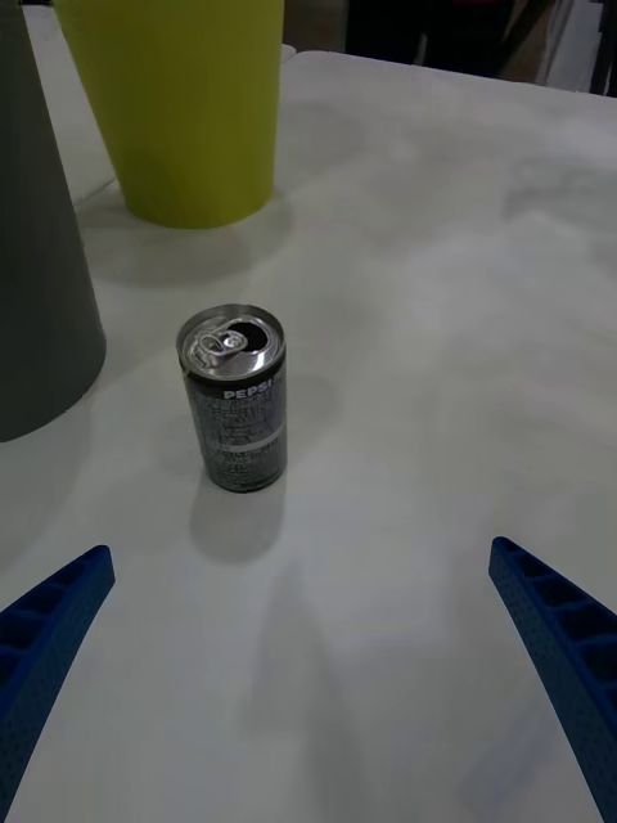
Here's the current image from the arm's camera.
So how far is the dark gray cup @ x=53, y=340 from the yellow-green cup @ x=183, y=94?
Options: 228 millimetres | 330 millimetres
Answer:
228 millimetres
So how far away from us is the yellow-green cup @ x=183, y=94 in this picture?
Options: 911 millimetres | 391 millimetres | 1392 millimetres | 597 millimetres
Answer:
391 millimetres
